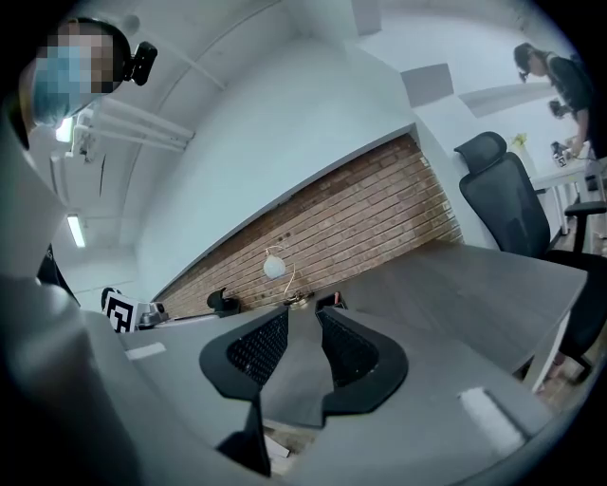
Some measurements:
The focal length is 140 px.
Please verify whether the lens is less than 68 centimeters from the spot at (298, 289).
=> no
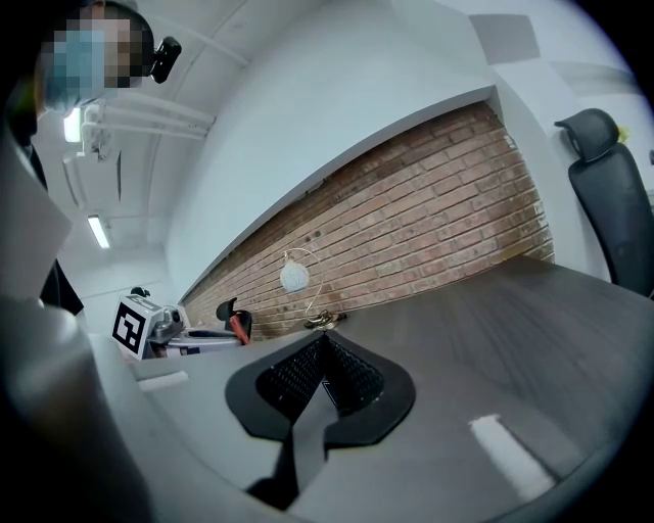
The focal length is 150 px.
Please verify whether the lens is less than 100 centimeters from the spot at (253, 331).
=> no
